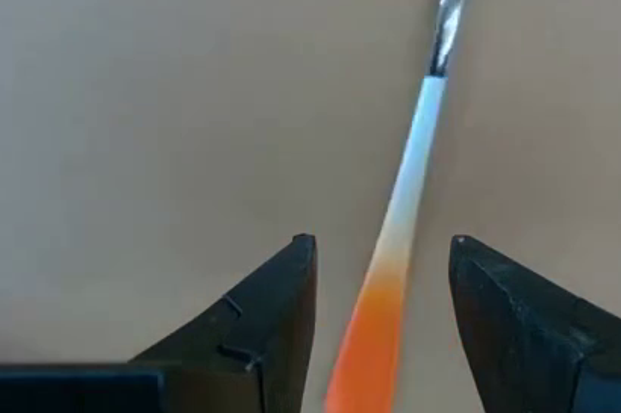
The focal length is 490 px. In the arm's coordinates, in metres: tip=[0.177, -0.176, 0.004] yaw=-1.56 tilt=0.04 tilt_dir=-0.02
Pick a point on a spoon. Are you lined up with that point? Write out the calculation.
Spoon: at (415, 197)
Going straight down, the gripper lands at: (388, 222)
Offset right in the image ≈ 0.007 m
Offset up in the image ≈ 0.007 m
Image right, in the arm's axes = (cos(yaw), sin(yaw)) = (cos(-1.56), sin(-1.56)) = (0.011, -1.000)
Image up, in the arm's axes = (-sin(yaw), cos(yaw)) = (1.000, 0.011)
Move = offset right × image right + offset up × image up = 0.007 × (0.011, -1.000) + 0.007 × (1.000, 0.011) = (0.007, -0.007) m
New position = tip + move = (0.177, -0.176) + (0.007, -0.007) = (0.184, -0.183) m
Length of the move = √(0.007² + (-0.007)²) = 0.010 m
Lined up (within 0.02 m)? 0.010 < 0.02, so yes
